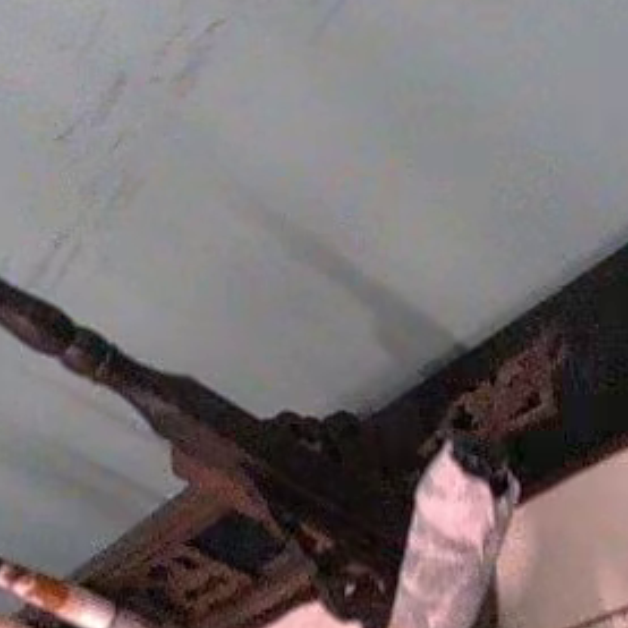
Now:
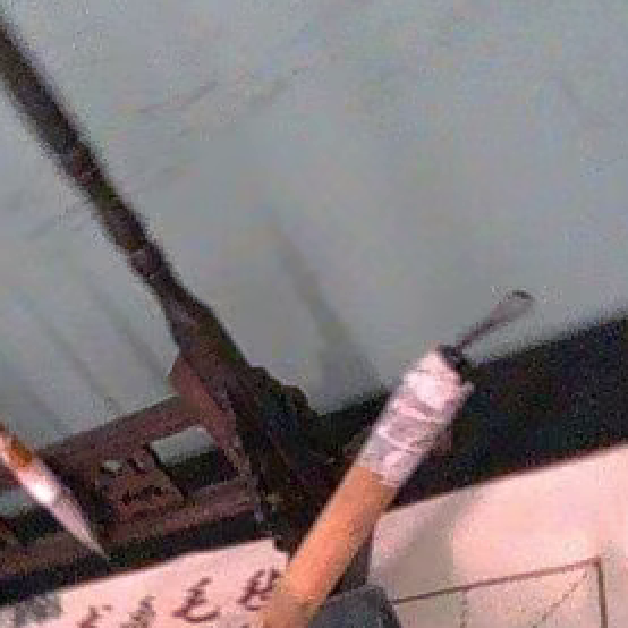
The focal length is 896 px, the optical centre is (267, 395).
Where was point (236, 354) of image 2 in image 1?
[242, 416]
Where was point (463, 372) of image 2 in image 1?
[490, 478]
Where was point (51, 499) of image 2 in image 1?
[104, 625]
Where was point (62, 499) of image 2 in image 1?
[117, 620]
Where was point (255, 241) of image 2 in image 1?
[248, 235]
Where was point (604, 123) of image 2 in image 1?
out of view
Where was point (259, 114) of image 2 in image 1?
[191, 92]
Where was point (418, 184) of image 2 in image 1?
[413, 105]
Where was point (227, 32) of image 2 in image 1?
[113, 11]
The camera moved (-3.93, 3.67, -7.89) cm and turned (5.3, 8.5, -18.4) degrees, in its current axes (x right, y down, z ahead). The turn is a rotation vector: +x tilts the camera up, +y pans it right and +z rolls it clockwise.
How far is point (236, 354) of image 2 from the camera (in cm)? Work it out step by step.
In image 1: (242, 416)
Lens distortion: small
Corrected for the turn = (242, 416) rotated by (-5.3, -8.5, 18.4) degrees = (90, 468)
Shift in x = 90 - 236 = -146 px
Pixels from centre = 90 - 267 = -177 px
Depth = (focal length * move right - pixels from centre * move ahead) / shift = (896 * (-3.93) - (-177) * (-7.89)) / (-146) = (-3521.28 - 1396.53) / (-146) = -4917.81 / (-146) = 33.7 cm
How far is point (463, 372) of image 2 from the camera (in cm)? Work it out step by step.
In image 1: (490, 478)
Lens distortion: small
Corrected for the turn = (490, 478) rotated by (-5.3, -8.5, 18.4) degrees = (307, 603)
Shift in y = 603 - 372 = 231 px
Pixels from centre = 603 - 395 = 208 px
Depth = (focal length * move down - pixels from centre * move ahead) / shift = (896 * 3.67 - 208 * (-7.89)) / 231 = (3288.32 - (-1641.12)) / 231 = 4929.44 / 231 = 21.3 cm
